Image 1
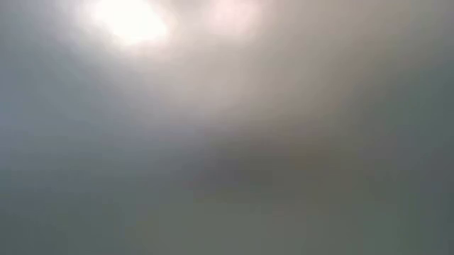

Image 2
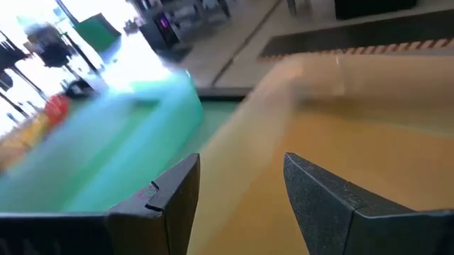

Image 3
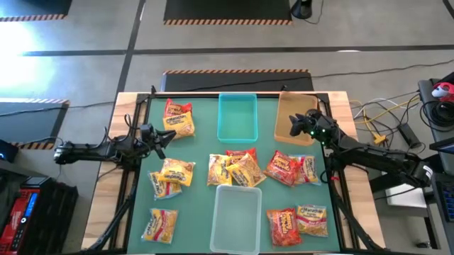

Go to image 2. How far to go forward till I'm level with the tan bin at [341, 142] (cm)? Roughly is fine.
~10 centimeters

